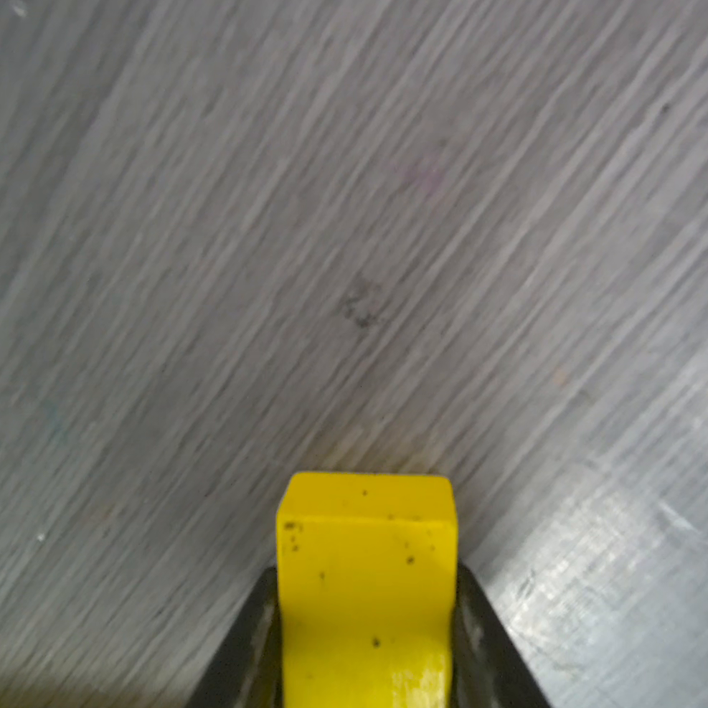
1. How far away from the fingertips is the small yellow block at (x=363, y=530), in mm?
Around 25 mm, I'd say.
